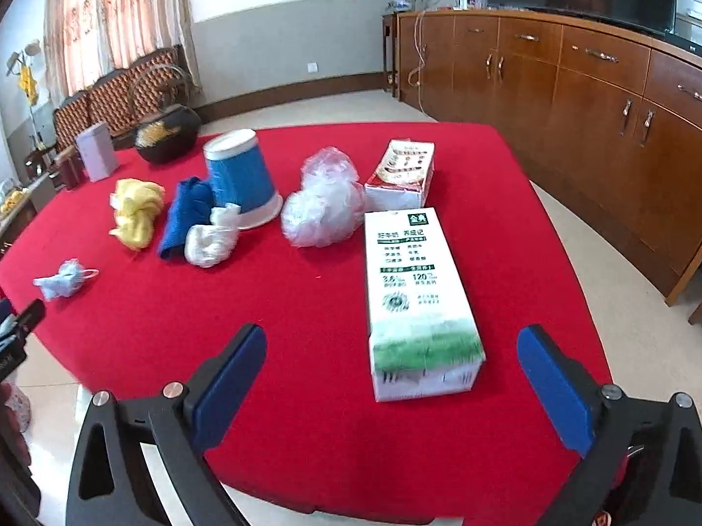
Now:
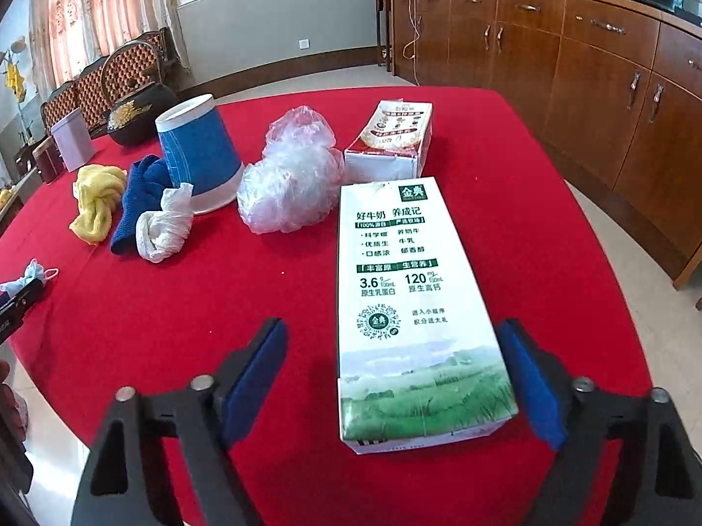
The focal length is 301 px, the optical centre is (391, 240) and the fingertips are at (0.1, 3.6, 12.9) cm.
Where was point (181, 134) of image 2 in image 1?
[230, 163]
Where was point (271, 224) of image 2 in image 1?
[310, 240]
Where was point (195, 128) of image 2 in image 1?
[242, 159]
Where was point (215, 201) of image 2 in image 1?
[257, 219]
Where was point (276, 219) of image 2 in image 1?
[314, 236]
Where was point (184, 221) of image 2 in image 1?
[232, 234]
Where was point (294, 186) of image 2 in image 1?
[329, 211]
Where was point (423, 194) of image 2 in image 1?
[425, 220]
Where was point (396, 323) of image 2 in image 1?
[407, 303]
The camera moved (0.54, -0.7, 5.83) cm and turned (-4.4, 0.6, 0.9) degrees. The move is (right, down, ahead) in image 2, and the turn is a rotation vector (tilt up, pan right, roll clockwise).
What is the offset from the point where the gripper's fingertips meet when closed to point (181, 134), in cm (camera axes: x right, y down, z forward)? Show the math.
In image 1: (230, 163)
Lens distortion: too large to triangulate
Depth ≈ 17.1 cm
Right of the camera ≈ -15.4 cm
Down from the camera ≈ -7.8 cm
Offset = (right, down, depth) - fingertips = (-15.4, -7.8, 17.1) - (0.1, 3.6, 12.9) = (-15.5, -11.4, 4.2) cm
Would closing now pinch that exact spot? no
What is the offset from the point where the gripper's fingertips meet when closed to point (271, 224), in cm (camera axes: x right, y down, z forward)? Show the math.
In image 1: (310, 240)
Lens distortion: too large to triangulate
Depth ≈ 17.0 cm
Right of the camera ≈ -7.2 cm
Down from the camera ≈ -0.9 cm
Offset = (right, down, depth) - fingertips = (-7.2, -0.9, 17.0) - (0.1, 3.6, 12.9) = (-7.3, -4.5, 4.1) cm
Would closing now pinch that exact spot? no
